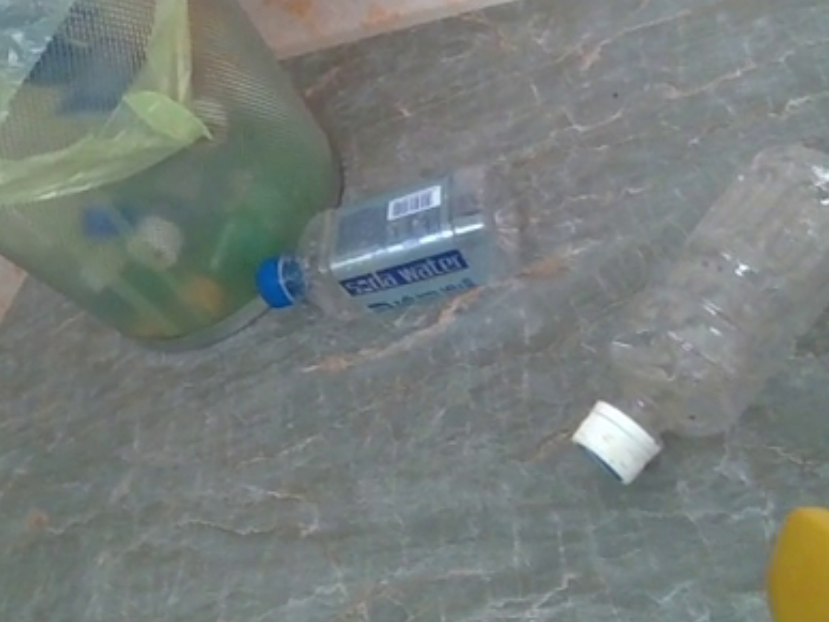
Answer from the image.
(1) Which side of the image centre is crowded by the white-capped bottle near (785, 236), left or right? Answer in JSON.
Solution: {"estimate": "right"}
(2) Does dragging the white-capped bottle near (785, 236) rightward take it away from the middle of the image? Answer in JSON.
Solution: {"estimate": "yes"}
